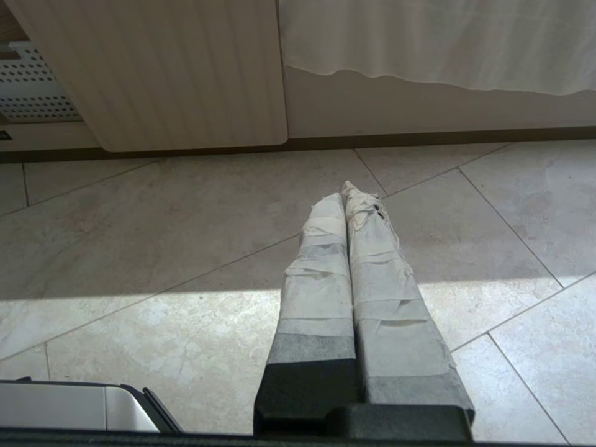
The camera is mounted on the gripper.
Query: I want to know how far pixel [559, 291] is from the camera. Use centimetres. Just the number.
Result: 73
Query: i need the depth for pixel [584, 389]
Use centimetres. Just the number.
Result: 64
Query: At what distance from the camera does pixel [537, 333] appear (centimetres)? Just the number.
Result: 69
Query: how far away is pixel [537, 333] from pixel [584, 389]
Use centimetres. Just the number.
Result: 11
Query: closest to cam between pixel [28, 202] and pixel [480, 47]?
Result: pixel [480, 47]
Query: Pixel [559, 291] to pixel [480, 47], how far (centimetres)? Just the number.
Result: 47
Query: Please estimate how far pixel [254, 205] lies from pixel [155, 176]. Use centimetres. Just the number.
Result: 25
